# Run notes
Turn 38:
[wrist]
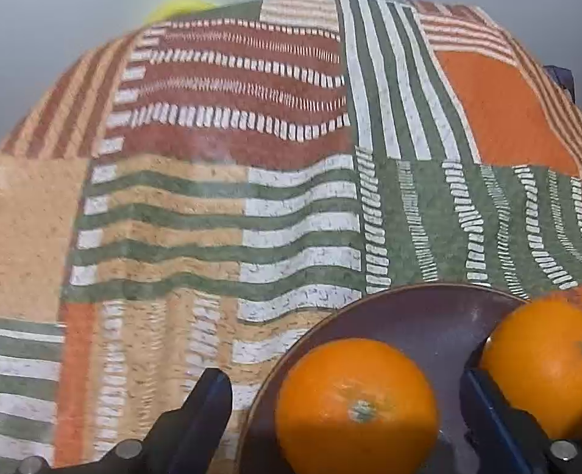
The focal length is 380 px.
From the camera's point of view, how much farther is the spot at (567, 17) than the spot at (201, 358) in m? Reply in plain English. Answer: Taking the spot at (201, 358) as the reference, the spot at (567, 17) is farther away by 0.799m.
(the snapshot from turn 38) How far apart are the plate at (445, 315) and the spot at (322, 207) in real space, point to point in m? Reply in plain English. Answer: The real-world distance between the plate at (445, 315) and the spot at (322, 207) is approximately 0.098m.
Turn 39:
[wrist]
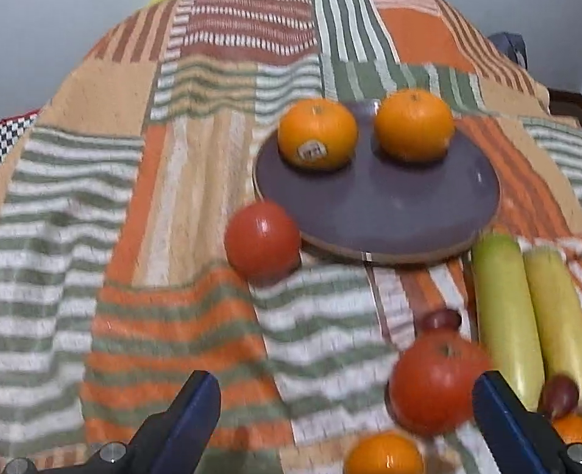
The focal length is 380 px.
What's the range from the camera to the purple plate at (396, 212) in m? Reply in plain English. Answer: Seen from the camera, the purple plate at (396, 212) lies at a depth of 0.264m.
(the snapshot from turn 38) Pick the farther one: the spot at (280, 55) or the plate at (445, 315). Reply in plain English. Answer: Ranking the spot at (280, 55) and the plate at (445, 315) by depth, the farther comes out as the spot at (280, 55).
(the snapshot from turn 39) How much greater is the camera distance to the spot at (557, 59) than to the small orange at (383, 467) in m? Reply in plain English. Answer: The depth offset of the spot at (557, 59) relative to the small orange at (383, 467) is 1.318m.
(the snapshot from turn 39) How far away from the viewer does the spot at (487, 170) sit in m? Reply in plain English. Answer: From where the picture was taken, the spot at (487, 170) is about 0.276m away.
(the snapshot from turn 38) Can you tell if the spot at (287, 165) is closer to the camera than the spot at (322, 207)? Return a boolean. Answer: false
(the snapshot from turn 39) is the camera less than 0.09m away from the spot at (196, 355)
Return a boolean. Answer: false
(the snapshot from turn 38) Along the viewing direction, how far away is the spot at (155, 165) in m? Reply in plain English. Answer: Along the camera's viewing axis, the spot at (155, 165) is 0.235m out.
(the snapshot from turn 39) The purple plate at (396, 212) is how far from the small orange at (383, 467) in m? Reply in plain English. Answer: The estimated distance from the purple plate at (396, 212) to the small orange at (383, 467) is 0.181m.
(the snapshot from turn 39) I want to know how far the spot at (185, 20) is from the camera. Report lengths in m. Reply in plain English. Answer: The camera's distance to the spot at (185, 20) comes out to 0.423m.
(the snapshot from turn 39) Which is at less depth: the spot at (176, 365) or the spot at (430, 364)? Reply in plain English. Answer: Depth-wise, of the spot at (176, 365) and the spot at (430, 364), the nearer is the spot at (430, 364).
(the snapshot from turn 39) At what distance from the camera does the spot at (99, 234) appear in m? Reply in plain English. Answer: The spot at (99, 234) sits 0.264m from the camera.
